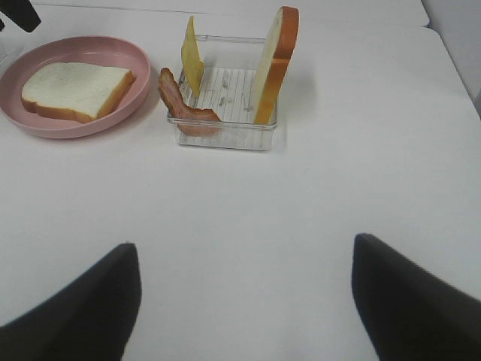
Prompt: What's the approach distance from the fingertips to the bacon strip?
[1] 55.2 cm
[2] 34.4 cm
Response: [2]

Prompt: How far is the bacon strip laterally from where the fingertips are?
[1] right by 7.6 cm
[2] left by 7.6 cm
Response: [2]

